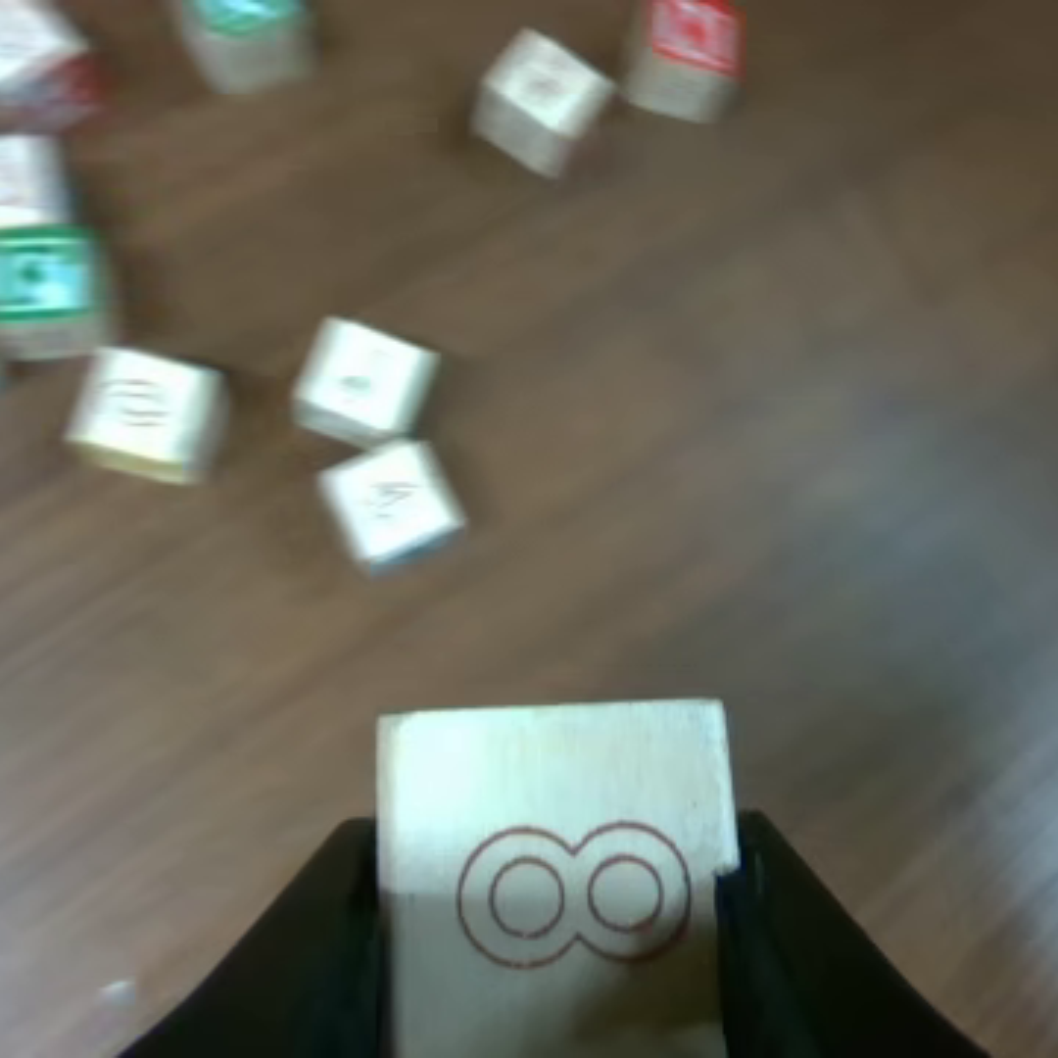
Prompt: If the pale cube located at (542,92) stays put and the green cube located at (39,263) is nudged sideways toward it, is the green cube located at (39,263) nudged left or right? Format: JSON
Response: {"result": "right"}

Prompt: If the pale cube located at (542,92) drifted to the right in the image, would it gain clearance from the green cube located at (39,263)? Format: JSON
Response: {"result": "yes"}

